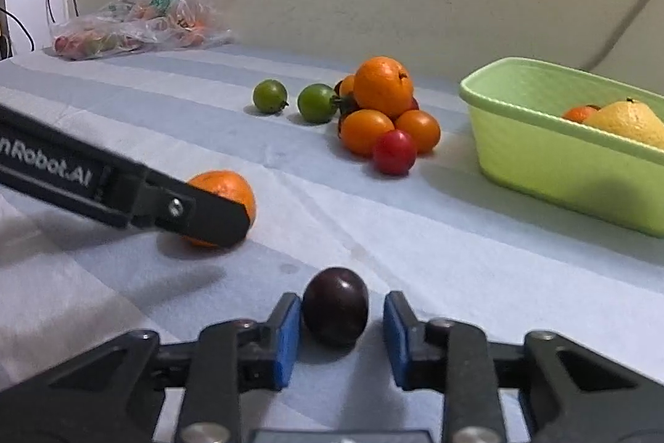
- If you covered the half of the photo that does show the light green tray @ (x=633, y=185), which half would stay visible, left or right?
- left
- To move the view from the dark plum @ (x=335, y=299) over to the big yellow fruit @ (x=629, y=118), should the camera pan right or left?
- right
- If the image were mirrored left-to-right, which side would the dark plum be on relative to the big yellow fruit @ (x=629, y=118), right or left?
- right
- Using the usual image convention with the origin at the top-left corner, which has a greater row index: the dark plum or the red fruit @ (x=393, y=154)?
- the dark plum
